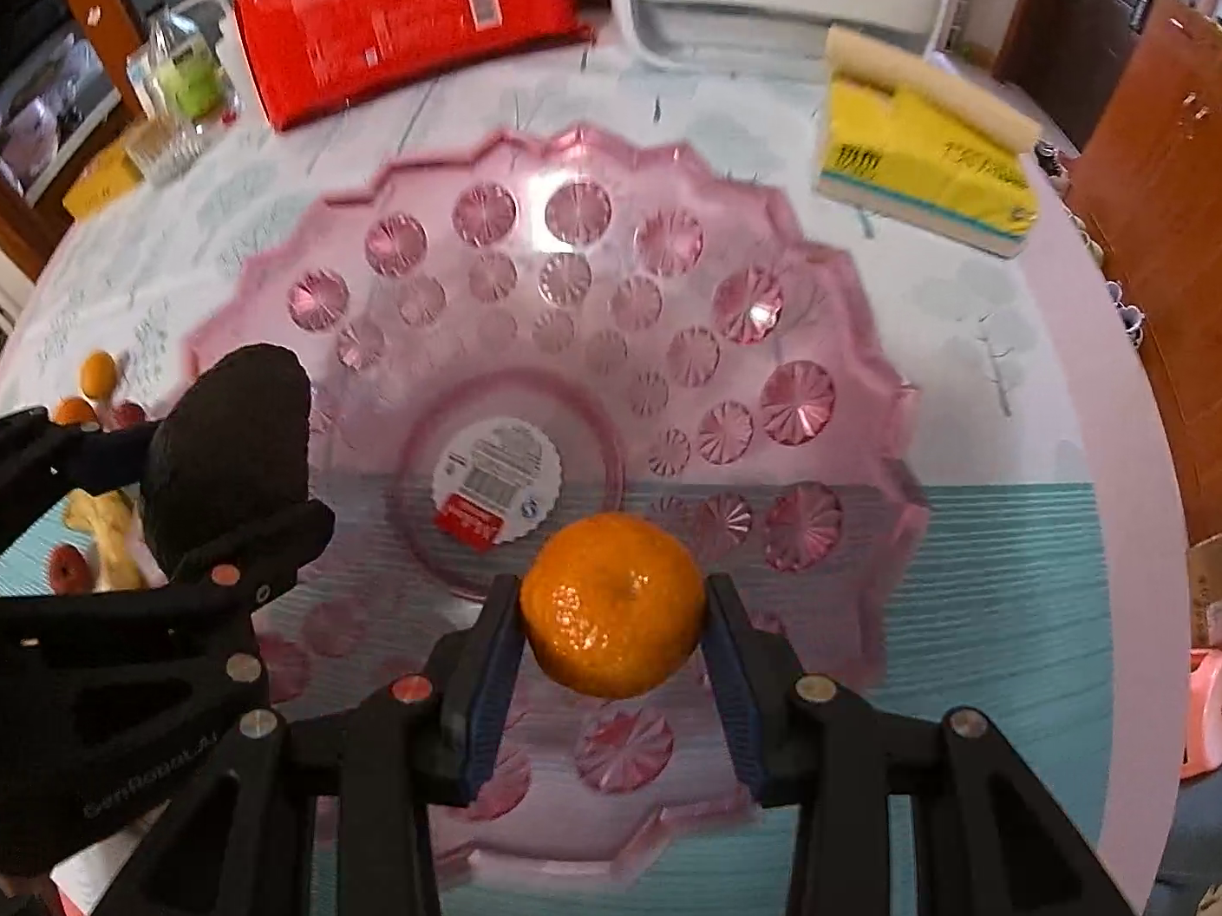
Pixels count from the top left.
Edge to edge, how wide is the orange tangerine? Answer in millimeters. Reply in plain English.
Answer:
The real width of the orange tangerine is roughly 40 mm.
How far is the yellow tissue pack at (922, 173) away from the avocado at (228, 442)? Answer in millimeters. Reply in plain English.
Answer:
The segment joining the yellow tissue pack and the avocado has a length of 330 mm.
